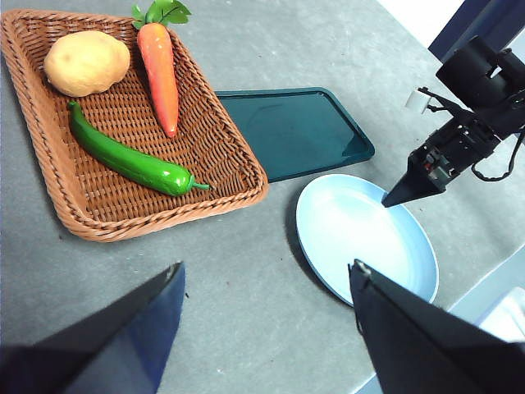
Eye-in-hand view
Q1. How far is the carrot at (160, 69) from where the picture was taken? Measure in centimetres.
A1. 43.4 cm

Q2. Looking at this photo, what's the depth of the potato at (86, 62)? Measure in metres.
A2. 0.385 m

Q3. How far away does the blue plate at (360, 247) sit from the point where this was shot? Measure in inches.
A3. 18.6 in

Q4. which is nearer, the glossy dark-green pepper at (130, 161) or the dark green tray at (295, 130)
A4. The glossy dark-green pepper

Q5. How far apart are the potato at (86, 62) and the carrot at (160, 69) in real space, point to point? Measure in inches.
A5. 3.1 in

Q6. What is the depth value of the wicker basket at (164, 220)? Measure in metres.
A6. 0.312 m

